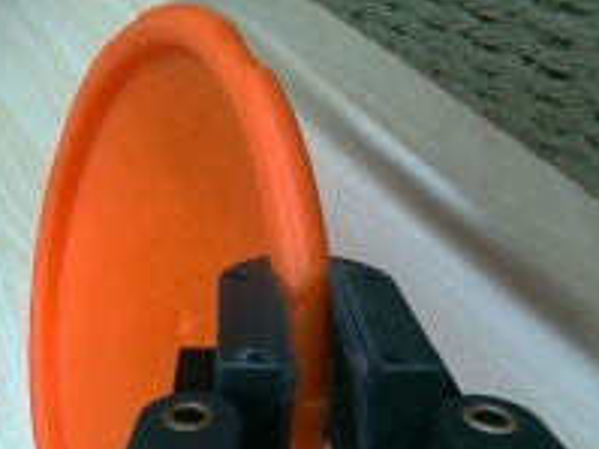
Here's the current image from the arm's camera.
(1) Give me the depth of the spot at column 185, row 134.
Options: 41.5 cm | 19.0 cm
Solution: 19.0 cm
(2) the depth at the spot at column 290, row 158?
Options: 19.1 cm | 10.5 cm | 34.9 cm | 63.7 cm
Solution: 10.5 cm
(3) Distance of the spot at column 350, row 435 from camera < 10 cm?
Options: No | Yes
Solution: Yes
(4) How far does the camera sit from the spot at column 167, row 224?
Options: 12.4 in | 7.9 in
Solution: 7.9 in
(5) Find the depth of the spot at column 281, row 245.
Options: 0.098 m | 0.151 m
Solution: 0.098 m
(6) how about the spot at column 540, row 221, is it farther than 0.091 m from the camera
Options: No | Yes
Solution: Yes
